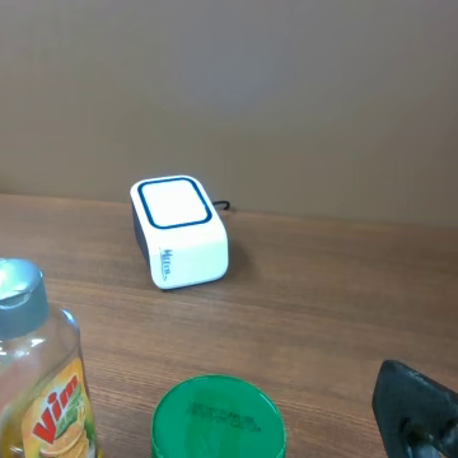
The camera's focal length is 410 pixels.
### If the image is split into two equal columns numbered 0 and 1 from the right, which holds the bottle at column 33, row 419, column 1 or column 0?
column 1

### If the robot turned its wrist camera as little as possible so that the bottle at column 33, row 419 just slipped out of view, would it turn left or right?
right

